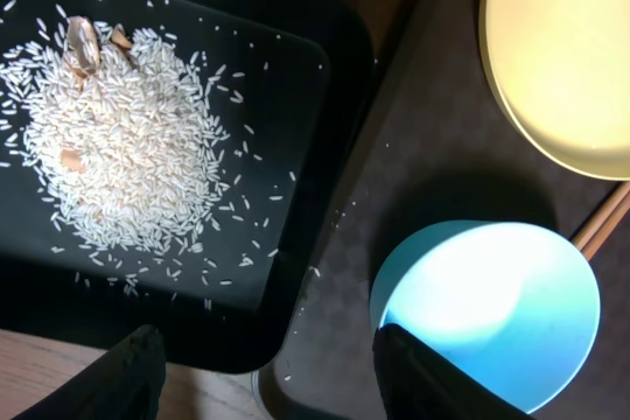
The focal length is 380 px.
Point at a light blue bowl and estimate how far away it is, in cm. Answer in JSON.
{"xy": [485, 286], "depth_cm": 23.9}
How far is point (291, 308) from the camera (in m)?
0.200
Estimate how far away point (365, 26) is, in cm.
19.7
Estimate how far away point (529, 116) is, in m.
0.215
